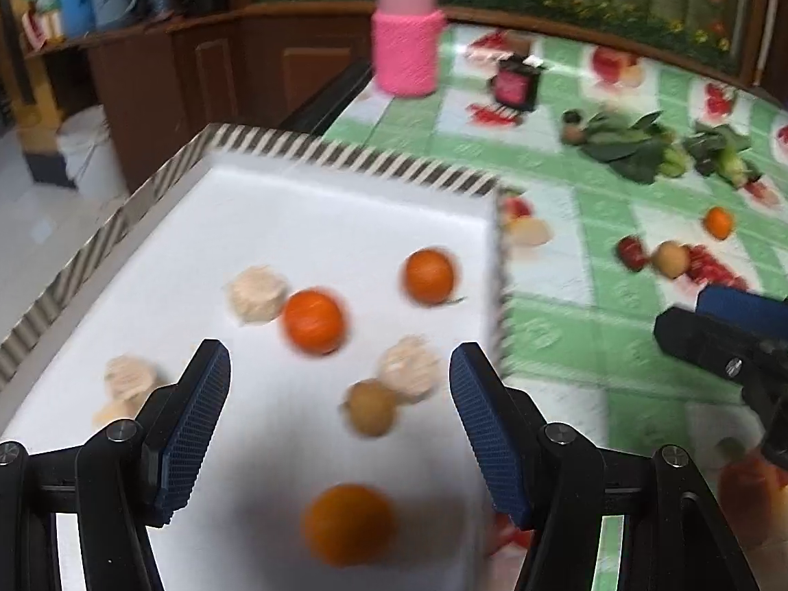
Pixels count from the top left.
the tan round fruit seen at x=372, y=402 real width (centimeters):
2.2
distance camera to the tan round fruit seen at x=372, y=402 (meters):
0.166
